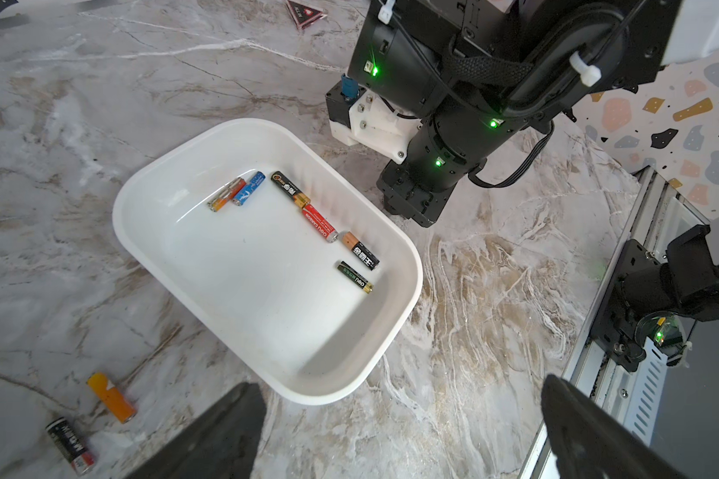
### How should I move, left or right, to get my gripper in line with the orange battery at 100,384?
Left

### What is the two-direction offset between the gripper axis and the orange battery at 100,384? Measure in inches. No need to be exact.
9 in left, then 4 in down

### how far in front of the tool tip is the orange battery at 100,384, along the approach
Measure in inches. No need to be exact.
3 in

